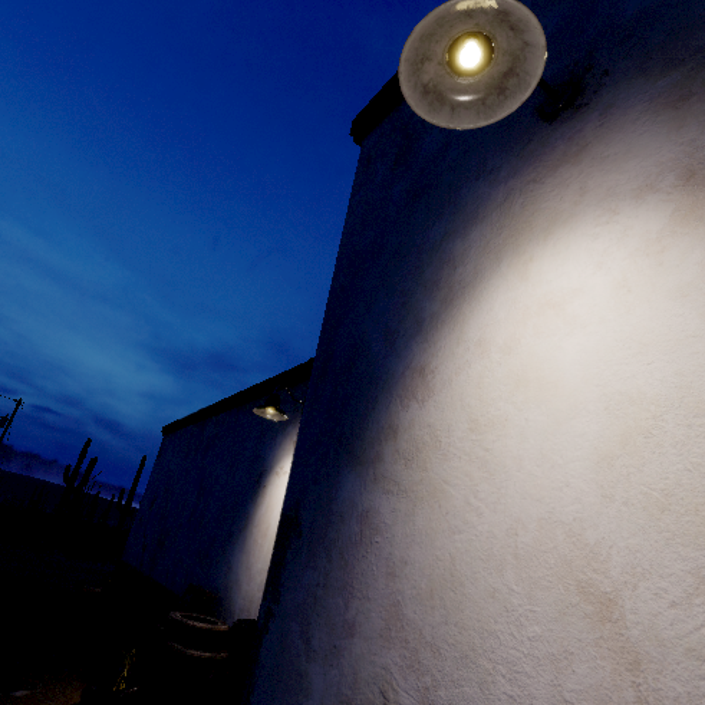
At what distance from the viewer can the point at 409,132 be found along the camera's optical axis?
2967mm

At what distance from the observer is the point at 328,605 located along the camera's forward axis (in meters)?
1.89

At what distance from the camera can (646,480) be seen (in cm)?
116

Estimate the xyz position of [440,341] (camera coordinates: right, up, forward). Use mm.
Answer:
(356, 51, 1948)

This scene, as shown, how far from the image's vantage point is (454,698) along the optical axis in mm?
1331

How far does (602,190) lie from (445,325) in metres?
0.72

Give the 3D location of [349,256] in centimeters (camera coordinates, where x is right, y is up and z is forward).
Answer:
(-3, 64, 300)

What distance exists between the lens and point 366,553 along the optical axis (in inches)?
71.8

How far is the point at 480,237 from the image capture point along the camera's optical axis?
1.99 meters

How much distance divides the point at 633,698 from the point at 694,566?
299 mm

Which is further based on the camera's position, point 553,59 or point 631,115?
point 553,59

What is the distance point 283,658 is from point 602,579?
144cm

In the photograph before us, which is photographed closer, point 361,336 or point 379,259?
point 361,336

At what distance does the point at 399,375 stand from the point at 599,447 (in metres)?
0.93

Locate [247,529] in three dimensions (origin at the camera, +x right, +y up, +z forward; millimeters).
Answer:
(-1453, -2406, 6275)

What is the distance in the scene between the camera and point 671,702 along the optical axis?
982 millimetres

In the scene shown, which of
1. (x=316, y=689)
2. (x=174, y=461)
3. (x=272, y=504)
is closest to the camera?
(x=316, y=689)

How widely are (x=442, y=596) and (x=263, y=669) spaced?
1.12 m

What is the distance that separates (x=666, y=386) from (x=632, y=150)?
82 cm

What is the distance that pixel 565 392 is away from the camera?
1.41 m

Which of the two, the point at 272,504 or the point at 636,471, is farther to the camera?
the point at 272,504

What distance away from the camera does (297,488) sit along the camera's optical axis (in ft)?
7.95

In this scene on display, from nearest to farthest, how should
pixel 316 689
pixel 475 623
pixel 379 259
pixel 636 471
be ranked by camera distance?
1. pixel 636 471
2. pixel 475 623
3. pixel 316 689
4. pixel 379 259
